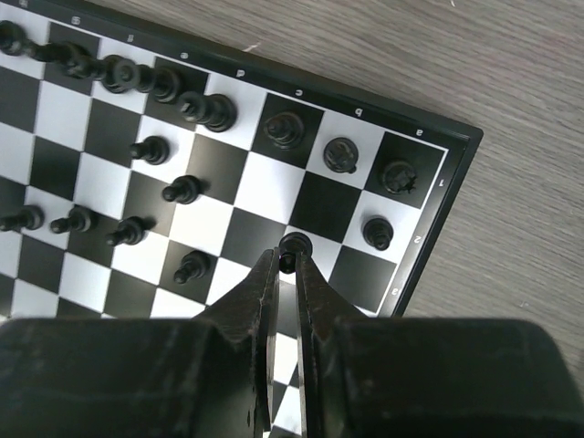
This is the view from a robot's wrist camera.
the surface at [190, 125] distance from lens:
189 mm.
the surface at [360, 204] distance from lens:
186 mm.
d_depth(the surface at [352, 198], the surface at [286, 266]):
37 mm.
the surface at [20, 89] vs the surface at [153, 403] nearer:
The surface at [153, 403].
viewer distance to the surface at [529, 147]:
183 mm.
the surface at [529, 147]–the surface at [352, 198] distance:
95 mm.
measured distance the surface at [190, 125] to the surface at [286, 266]:
96 mm.
